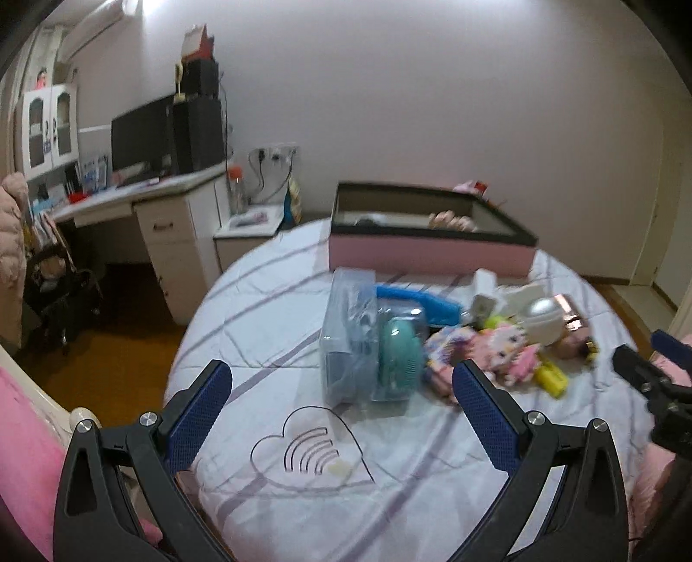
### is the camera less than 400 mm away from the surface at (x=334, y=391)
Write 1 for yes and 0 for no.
1

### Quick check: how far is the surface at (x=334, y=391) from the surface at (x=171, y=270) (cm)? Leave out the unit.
116.6

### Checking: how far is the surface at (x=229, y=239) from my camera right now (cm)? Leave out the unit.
111.3

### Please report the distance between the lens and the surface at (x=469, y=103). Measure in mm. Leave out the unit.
1066

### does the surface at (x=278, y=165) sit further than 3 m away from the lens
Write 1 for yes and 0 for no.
0

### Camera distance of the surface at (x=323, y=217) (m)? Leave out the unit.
1.369

